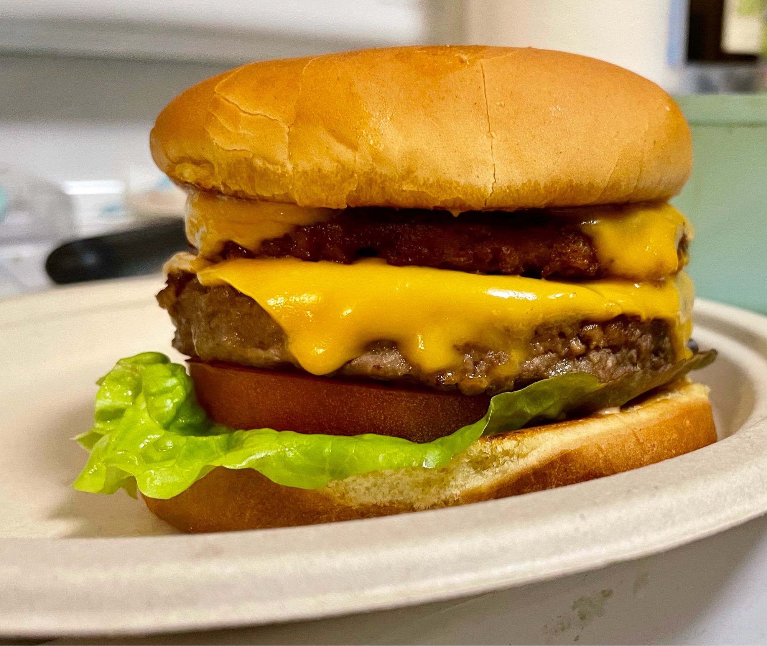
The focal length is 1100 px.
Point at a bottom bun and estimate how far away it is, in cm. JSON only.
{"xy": [462, 473], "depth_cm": 21.1}
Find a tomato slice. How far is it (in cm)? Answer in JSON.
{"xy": [329, 403], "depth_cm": 21.7}
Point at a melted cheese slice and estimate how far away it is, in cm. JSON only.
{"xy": [604, 226], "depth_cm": 21.7}
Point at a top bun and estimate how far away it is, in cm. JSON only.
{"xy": [427, 130], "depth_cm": 20.3}
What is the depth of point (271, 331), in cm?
21.8
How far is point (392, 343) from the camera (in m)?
0.213
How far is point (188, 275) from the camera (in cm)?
23.7
